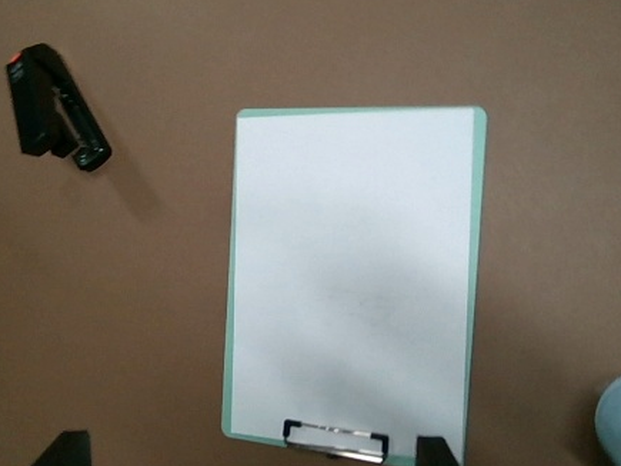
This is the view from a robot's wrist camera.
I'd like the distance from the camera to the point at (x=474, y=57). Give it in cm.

46.3

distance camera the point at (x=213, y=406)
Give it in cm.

52.4

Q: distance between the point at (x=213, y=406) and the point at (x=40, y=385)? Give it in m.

0.205

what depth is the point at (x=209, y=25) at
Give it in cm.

52.7

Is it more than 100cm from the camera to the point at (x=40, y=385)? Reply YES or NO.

NO.

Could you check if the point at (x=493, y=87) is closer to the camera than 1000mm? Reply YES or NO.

YES.

